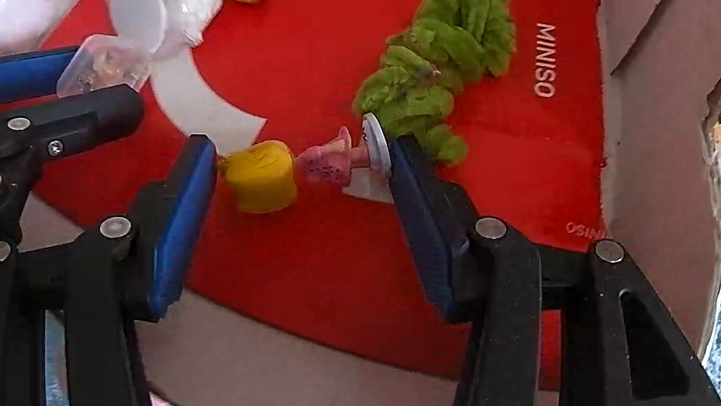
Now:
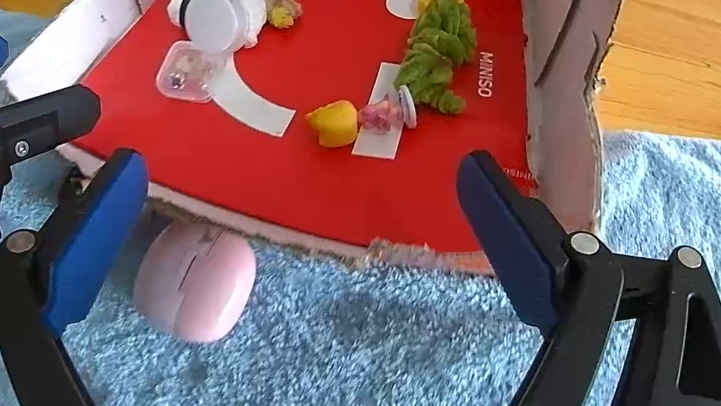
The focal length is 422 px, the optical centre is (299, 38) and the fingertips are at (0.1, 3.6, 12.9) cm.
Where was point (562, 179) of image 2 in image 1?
[655, 251]
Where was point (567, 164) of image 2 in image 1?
[666, 231]
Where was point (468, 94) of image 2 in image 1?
[518, 95]
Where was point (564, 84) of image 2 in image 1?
[663, 93]
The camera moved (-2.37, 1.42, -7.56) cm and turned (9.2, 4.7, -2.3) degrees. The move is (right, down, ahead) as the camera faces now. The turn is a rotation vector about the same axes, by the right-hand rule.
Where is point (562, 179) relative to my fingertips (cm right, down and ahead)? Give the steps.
Match in image 1: (655, 251)
Lens distortion: too large to triangulate
Depth by eye ≈ 14.3 cm
Right of the camera ≈ 10.9 cm
Down from the camera ≈ 5.8 cm
Offset = (right, down, depth) - fingertips = (10.9, 5.8, 14.3) - (0.1, 3.6, 12.9) = (10.8, 2.2, 1.4) cm
Between the fingers? no
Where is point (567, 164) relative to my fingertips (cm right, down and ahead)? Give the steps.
Match in image 1: (666, 231)
Lens distortion: too large to triangulate
Depth by eye ≈ 14.2 cm
Right of the camera ≈ 11.0 cm
Down from the camera ≈ 5.2 cm
Offset = (right, down, depth) - fingertips = (11.0, 5.2, 14.2) - (0.1, 3.6, 12.9) = (10.9, 1.6, 1.3) cm
Between the fingers? no
